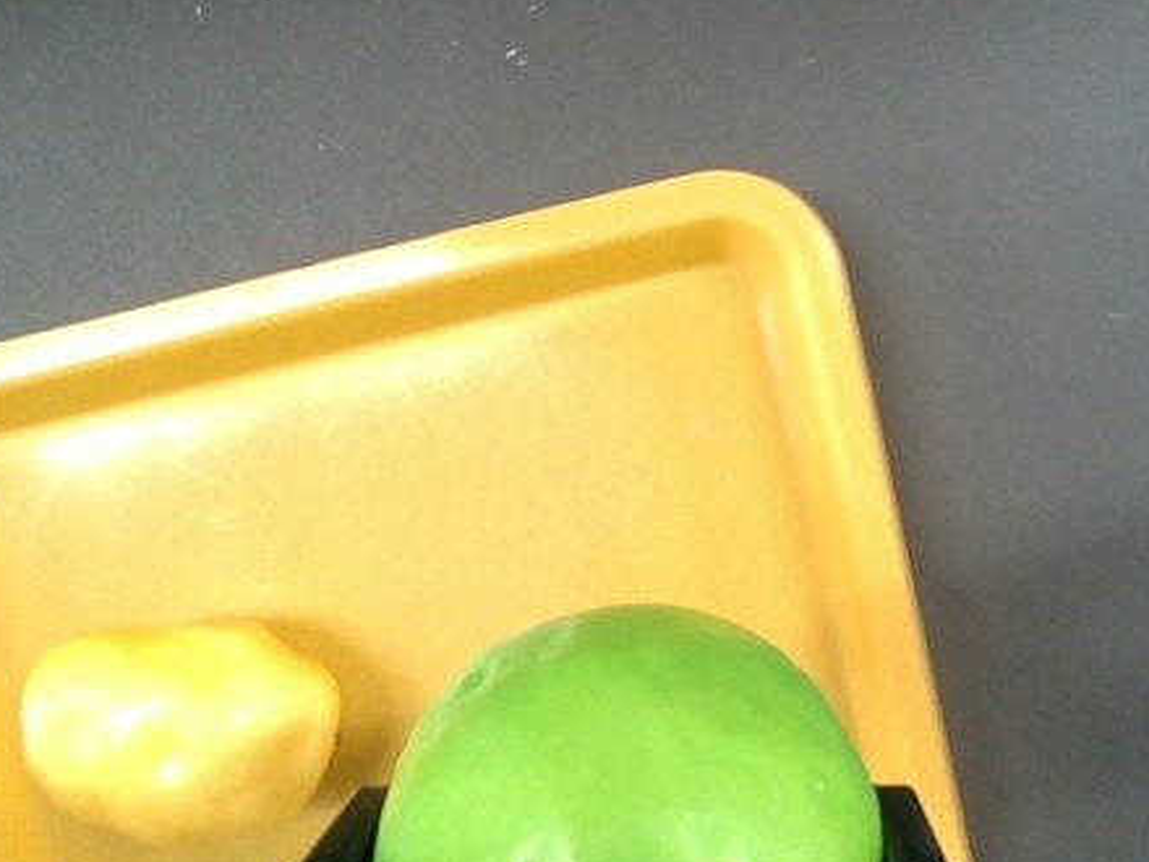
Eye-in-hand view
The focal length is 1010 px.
the yellow potato tip-to-tip length: 0.09m
the yellow potato aperture needed: 0.06m
the yellow potato z-depth: 0.28m
